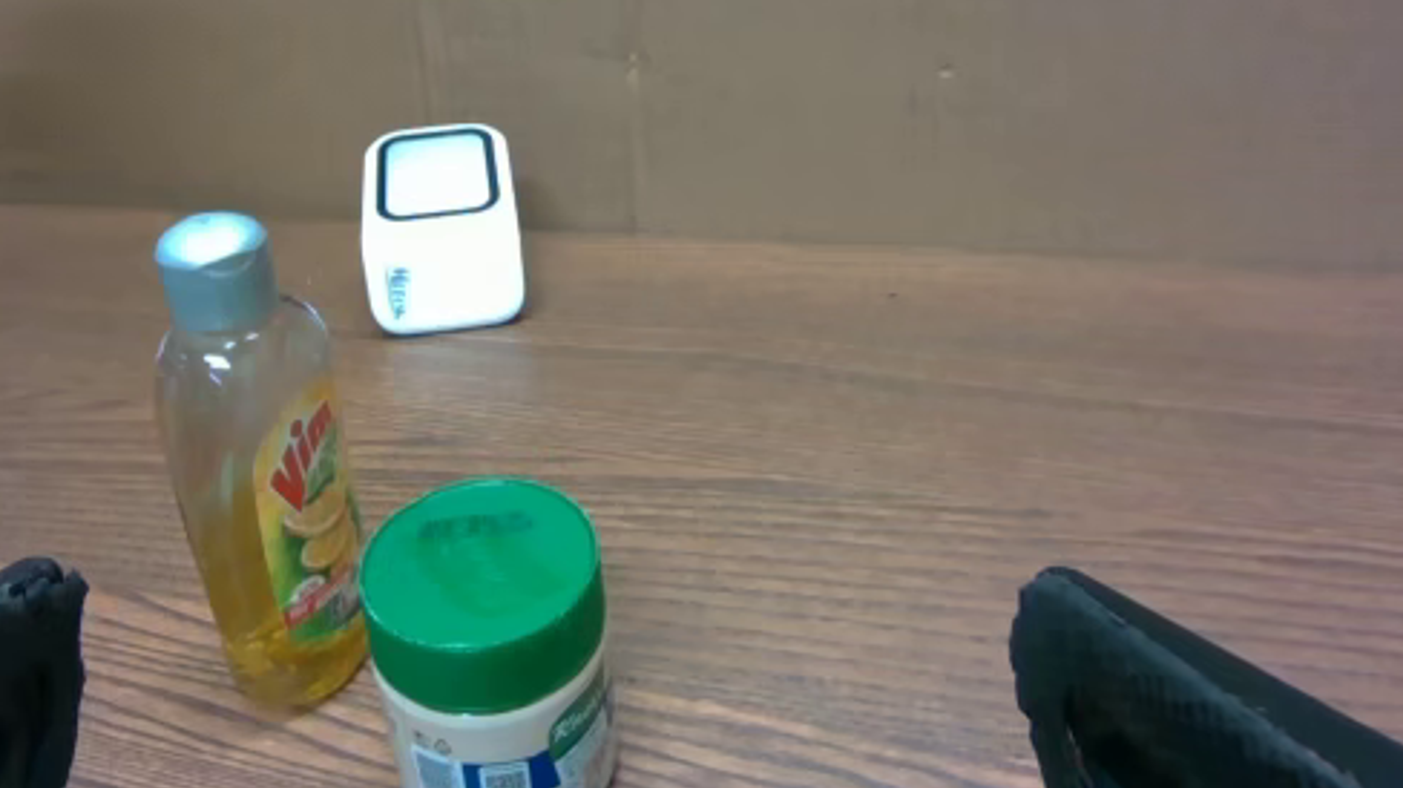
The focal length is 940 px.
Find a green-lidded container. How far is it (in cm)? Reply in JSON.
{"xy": [484, 559], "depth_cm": 25.1}
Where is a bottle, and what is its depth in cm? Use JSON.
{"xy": [248, 412], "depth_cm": 27.1}
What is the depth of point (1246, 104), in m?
0.509
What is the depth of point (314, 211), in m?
0.747
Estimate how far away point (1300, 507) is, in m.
0.360
